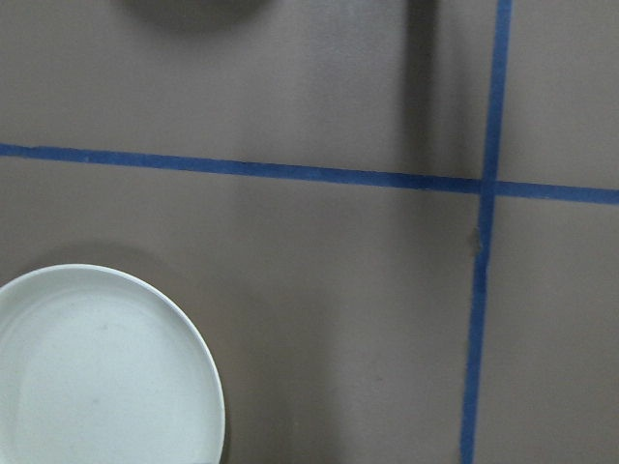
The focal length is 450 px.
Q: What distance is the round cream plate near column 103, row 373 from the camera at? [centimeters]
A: 32.5
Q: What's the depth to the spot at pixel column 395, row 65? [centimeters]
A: 31.1
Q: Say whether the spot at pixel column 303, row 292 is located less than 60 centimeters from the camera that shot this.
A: Yes
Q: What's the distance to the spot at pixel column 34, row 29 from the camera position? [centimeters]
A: 32.8
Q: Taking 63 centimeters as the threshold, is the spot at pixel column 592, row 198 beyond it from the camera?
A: No
